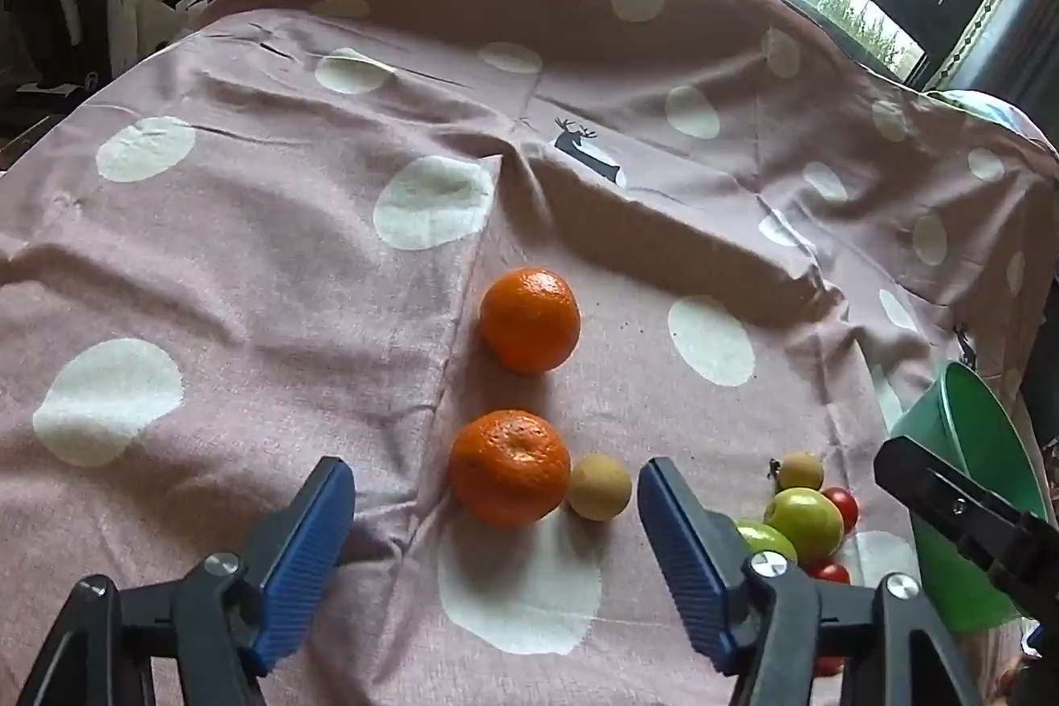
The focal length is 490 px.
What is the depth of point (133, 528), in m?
0.126
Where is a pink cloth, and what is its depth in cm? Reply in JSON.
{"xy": [221, 263], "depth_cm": 20.6}
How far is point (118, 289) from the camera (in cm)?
17.4
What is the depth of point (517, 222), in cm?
27.3
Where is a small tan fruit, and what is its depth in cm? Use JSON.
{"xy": [600, 487], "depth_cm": 17.9}
